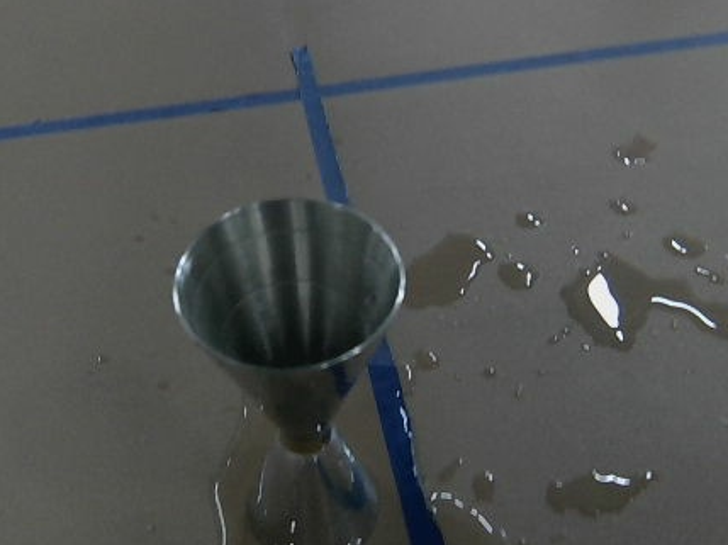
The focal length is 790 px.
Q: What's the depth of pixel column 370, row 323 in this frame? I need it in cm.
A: 17.6 centimetres
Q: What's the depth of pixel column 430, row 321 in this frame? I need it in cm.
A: 30.3 centimetres
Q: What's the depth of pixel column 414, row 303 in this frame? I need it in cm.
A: 30.9 centimetres
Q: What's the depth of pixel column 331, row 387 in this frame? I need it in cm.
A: 17.3 centimetres
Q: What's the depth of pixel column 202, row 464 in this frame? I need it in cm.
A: 26.3 centimetres
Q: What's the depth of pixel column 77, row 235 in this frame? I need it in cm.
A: 33.3 centimetres
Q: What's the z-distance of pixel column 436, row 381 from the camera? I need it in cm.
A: 28.5 centimetres
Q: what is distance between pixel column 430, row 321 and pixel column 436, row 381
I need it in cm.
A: 2.7 centimetres
